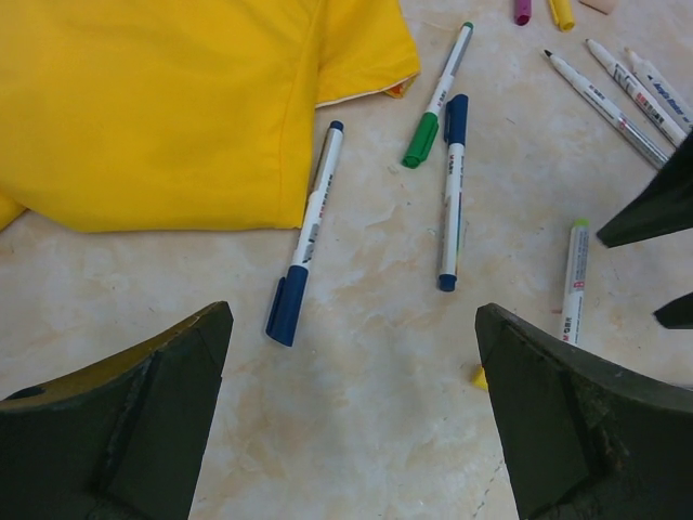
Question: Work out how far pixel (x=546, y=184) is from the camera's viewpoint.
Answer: In this image, the depth of pixel (x=546, y=184) is roughly 29.2 centimeters.

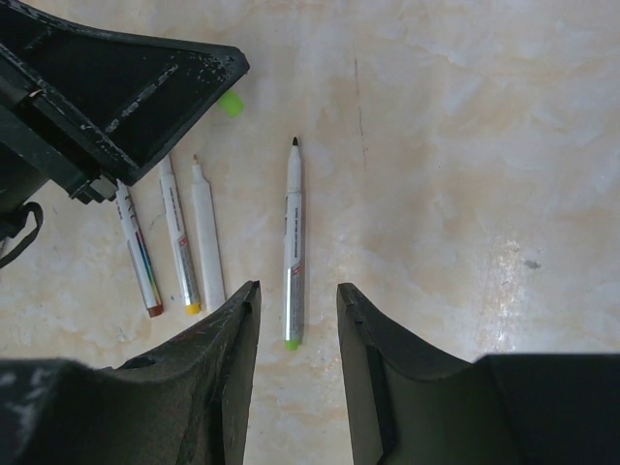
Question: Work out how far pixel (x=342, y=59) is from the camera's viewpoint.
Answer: In this image, the depth of pixel (x=342, y=59) is roughly 22.8 centimeters.

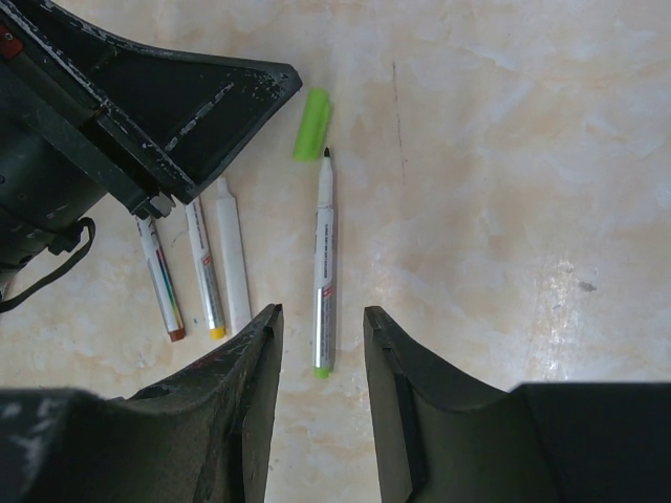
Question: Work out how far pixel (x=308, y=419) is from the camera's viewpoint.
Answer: In this image, the depth of pixel (x=308, y=419) is roughly 25.8 centimeters.

